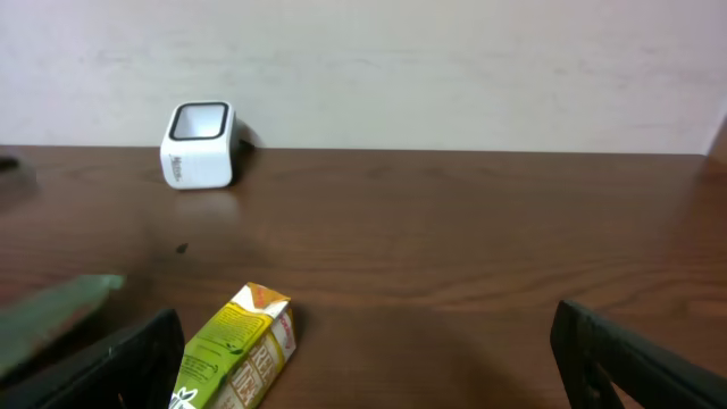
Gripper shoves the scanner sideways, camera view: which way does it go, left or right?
left
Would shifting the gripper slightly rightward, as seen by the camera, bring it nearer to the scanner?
no
